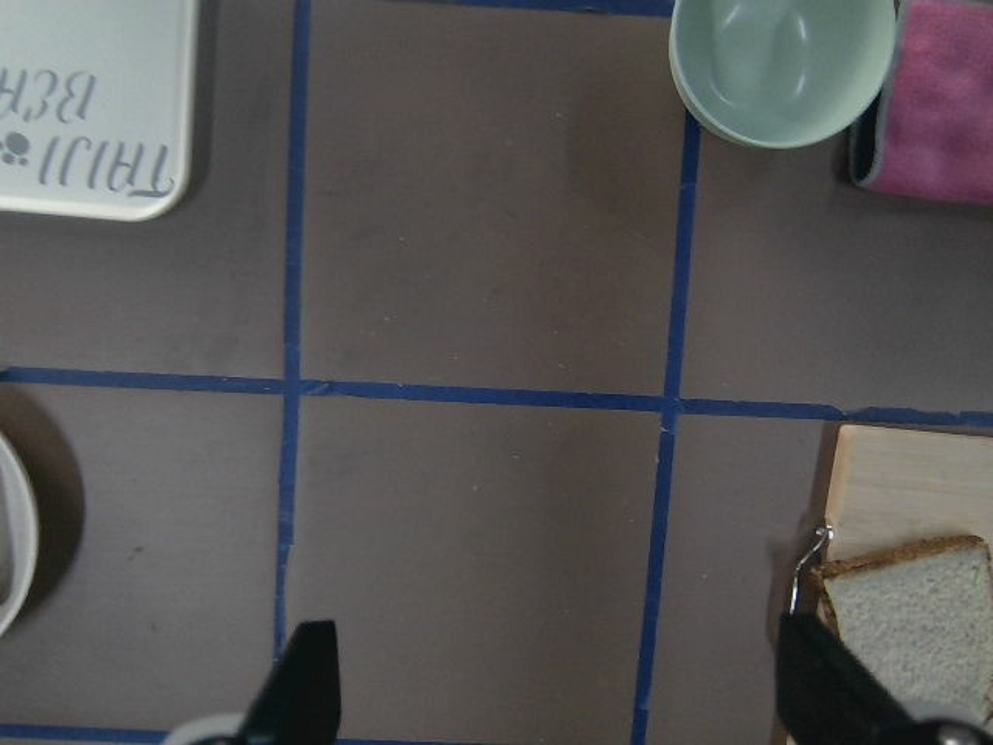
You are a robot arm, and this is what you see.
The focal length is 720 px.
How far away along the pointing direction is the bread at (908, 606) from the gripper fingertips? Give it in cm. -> 27.3 centimetres
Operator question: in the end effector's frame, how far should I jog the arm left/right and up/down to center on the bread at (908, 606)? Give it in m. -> right: 0.239 metres; down: 0.117 metres
